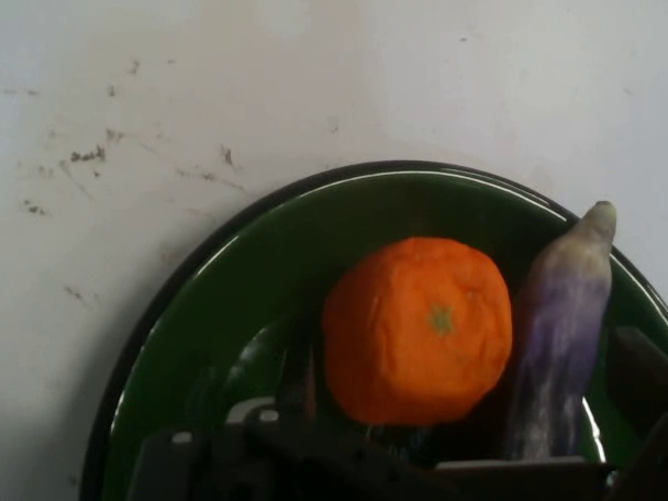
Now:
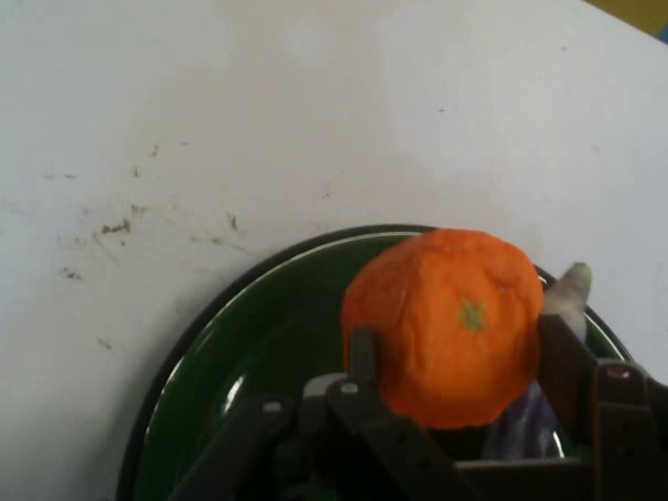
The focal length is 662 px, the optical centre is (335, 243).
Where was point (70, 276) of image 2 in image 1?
[32, 210]
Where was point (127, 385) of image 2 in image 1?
[101, 341]
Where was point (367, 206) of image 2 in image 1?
[381, 144]
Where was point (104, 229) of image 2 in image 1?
[74, 156]
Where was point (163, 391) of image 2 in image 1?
[145, 349]
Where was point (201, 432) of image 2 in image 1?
[189, 397]
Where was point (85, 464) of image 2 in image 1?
[49, 433]
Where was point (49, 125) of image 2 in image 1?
[9, 31]
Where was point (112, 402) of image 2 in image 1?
[82, 361]
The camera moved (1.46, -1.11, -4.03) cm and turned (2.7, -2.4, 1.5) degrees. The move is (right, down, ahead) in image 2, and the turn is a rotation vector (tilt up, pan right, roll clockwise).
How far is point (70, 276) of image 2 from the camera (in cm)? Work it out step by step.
Match in image 1: (32, 210)
Lens distortion: small
Without the rotation = (32, 210) rotated by (-2.7, 2.4, -1.5) degrees = (65, 249)
Shift in y = 249 − 276 = -27 px
Pixels from centre = 249 − 243 = 6 px
Depth = (focal length × move down − pixels from centre × move ahead) / shift = (662 × (-1.11) − 6 × (-4.03)) / (-27) = (-734.82 − (-24.18)) / (-27) = -710.64 / (-27) = 26.3 cm
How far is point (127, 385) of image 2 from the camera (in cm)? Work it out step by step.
Match in image 1: (101, 341)
Lens distortion: small
Without the rotation = (101, 341) rotated by (-2.7, 2.4, -1.5) degrees = (133, 377)
Shift in y = 377 − 385 = -8 px, too small to triangulate
Depth ≈ 26.3 cm
